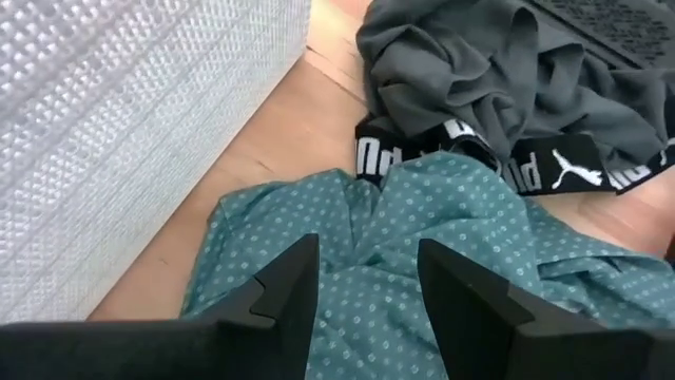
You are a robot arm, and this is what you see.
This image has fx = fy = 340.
**Relative to the gripper, is the dark grey garment at x=469, y=62 on the right or the left in this photo?**
Right

**Gripper needs to line up with the teal dotted fabric at x=444, y=201. Right or left?**
Right

**For the dark grey garment at x=469, y=62 to reach the teal dotted fabric at x=444, y=201, which vertical direction in the image does it need to move?**
Down

